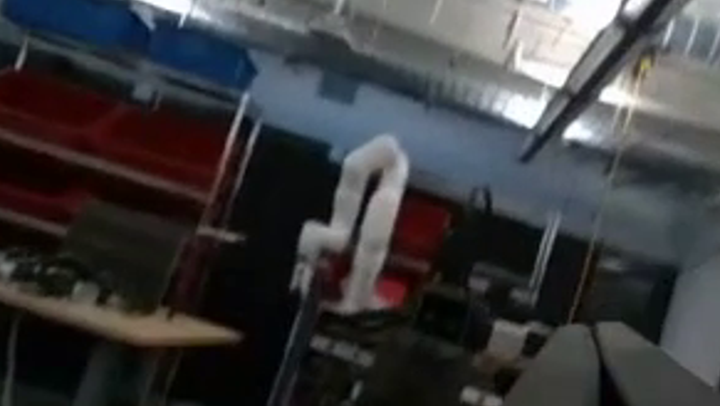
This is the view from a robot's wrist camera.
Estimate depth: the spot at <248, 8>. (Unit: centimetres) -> 443.1 cm
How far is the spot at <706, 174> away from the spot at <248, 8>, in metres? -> 2.753 m
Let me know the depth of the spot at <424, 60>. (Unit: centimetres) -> 433.5 cm
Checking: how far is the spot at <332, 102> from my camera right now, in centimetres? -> 462.8 cm
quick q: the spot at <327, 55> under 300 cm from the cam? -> No
